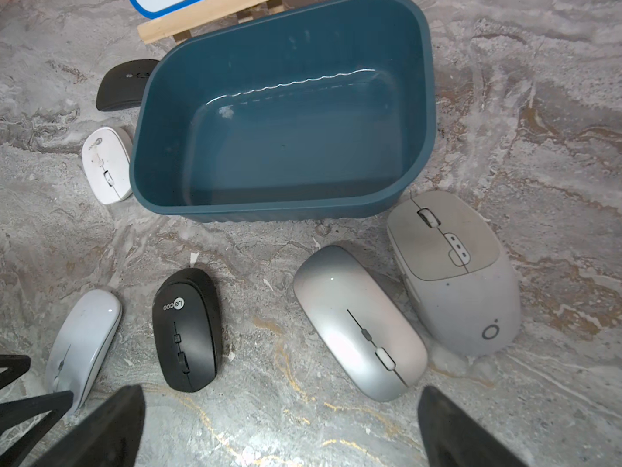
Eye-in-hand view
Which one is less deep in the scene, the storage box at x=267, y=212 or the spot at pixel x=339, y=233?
The storage box at x=267, y=212, by the look of it.

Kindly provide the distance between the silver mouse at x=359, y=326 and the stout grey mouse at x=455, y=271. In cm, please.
Looks like 7.2cm.

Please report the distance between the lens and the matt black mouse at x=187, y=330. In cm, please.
The depth is 23.9cm.

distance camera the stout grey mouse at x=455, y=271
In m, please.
Estimated at 0.199m.

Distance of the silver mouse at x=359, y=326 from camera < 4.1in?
No

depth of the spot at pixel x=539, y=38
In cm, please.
I'd say 26.5cm.

